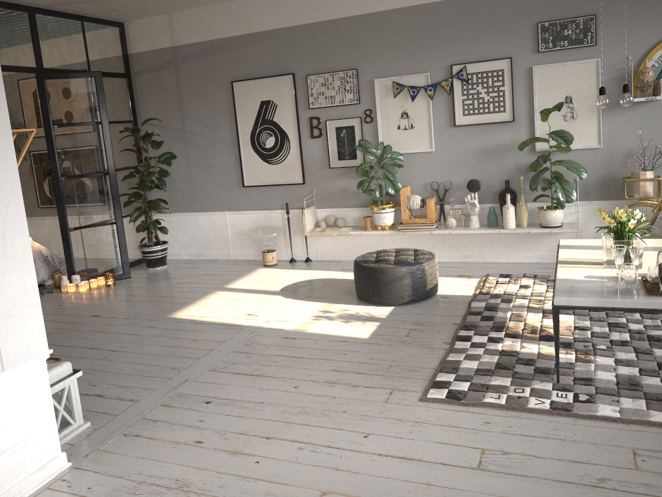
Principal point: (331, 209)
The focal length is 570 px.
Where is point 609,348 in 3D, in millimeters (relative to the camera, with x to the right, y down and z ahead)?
(1712, 853, 3511)

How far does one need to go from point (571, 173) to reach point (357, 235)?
7.53 ft

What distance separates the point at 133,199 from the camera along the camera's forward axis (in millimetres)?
7188

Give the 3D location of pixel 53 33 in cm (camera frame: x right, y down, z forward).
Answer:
(-298, -189, 614)

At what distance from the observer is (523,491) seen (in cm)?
230

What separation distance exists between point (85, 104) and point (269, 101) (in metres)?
1.97

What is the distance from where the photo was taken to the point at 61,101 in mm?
6059

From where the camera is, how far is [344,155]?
625 centimetres

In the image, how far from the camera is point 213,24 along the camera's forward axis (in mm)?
6620

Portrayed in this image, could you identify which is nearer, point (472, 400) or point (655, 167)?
point (472, 400)

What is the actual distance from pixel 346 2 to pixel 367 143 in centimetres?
153

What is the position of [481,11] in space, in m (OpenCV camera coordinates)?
(1.44, -1.89, 5.48)

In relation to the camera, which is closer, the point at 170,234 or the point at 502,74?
the point at 502,74

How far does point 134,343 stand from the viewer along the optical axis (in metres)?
4.39

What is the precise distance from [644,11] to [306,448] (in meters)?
4.61

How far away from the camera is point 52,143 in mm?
6055

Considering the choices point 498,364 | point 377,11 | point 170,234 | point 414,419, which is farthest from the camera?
point 170,234

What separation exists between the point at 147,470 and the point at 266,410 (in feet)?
2.29

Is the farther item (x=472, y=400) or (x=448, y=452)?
(x=472, y=400)

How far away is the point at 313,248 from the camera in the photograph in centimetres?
661

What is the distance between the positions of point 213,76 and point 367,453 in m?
5.13

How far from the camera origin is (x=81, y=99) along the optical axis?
6.13 m

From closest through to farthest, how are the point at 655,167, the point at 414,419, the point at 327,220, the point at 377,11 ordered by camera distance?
the point at 414,419
the point at 655,167
the point at 377,11
the point at 327,220
